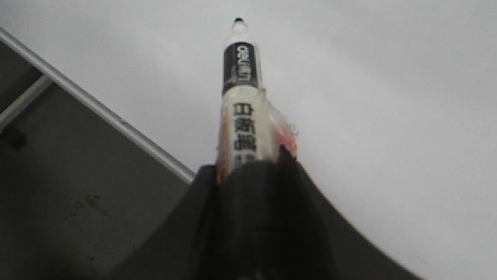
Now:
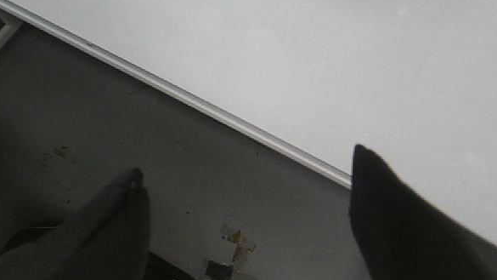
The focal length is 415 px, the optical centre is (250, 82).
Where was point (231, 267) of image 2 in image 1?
out of view
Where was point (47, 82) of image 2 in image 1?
[90, 123]
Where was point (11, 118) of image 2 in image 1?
[49, 158]
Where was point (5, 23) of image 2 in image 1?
hidden
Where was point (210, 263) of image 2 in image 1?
out of view
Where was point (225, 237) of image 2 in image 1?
out of view
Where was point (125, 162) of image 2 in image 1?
[156, 221]
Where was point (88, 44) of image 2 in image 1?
[127, 118]
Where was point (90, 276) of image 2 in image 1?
on the gripper
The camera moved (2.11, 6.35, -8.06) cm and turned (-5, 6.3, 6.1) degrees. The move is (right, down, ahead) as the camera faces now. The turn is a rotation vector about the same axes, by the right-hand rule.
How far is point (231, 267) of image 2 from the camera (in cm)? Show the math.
In image 1: out of view, so can't triangulate
Depth: about 95.3 cm
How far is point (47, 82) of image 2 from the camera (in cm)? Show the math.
In image 1: (90, 123)
Lens distortion: small
Corrected for the turn = (90, 123) rotated by (5, -6.3, -6.1) degrees = (40, 108)
Shift in y = 108 - 82 = 26 px
Pixels from centre = 108 - 82 = 26 px
Depth = (focal length * move down - pixels from centre * move ahead) / shift = (415 * 6.35 - 26 * (-8.06)) / 26 = (2635.25 - (-209.56)) / 26 = 2844.81 / 26 = 109.4 cm
